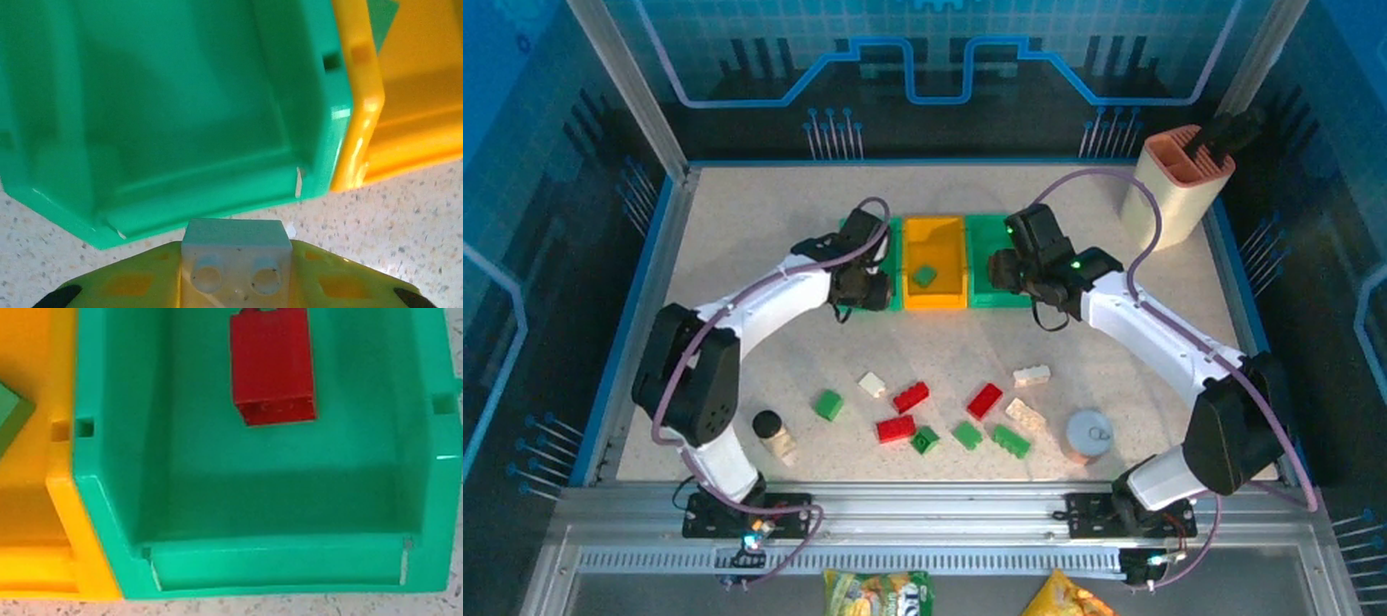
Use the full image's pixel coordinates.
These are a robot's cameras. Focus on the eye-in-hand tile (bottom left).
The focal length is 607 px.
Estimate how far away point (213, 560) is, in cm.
21.8
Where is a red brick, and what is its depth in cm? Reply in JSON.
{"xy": [272, 364], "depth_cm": 23.7}
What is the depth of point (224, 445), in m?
0.267
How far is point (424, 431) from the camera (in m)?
0.188
